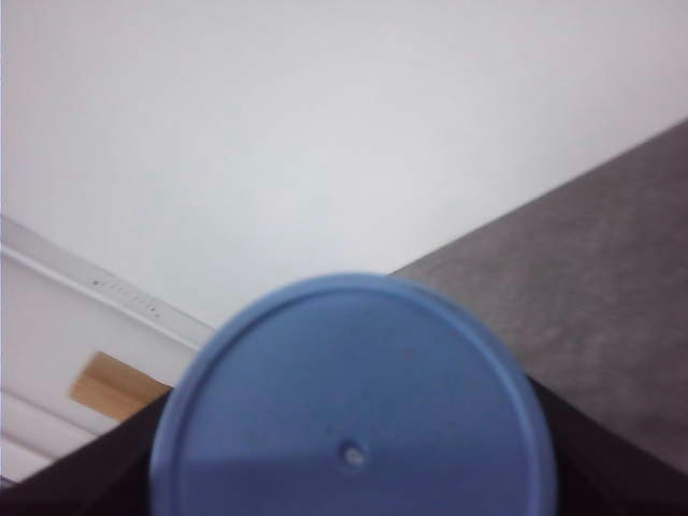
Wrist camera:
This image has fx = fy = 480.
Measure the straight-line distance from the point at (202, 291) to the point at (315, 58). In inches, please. I get 38 inches.
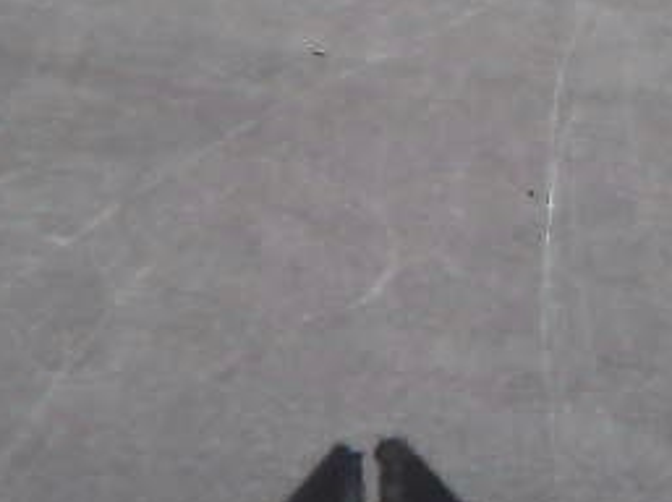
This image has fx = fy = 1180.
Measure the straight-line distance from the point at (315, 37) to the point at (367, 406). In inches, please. I get 8 inches.
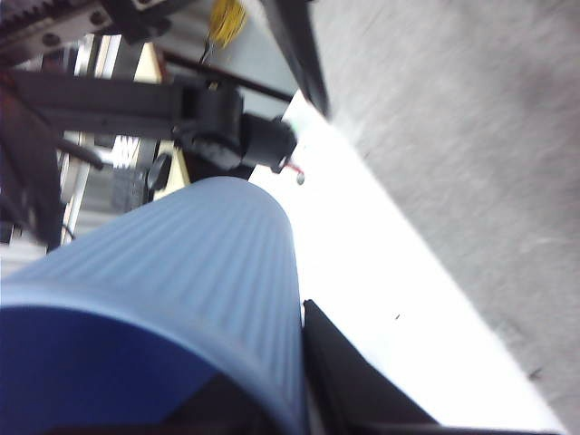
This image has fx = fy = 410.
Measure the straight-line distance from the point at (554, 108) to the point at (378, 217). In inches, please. I get 6 inches.
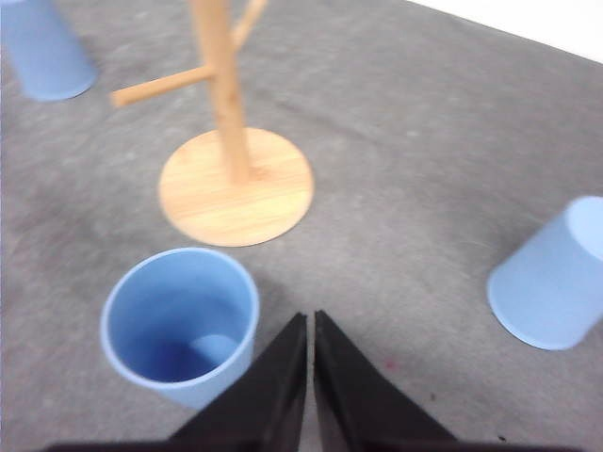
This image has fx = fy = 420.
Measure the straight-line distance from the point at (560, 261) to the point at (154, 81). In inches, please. I get 12 inches.
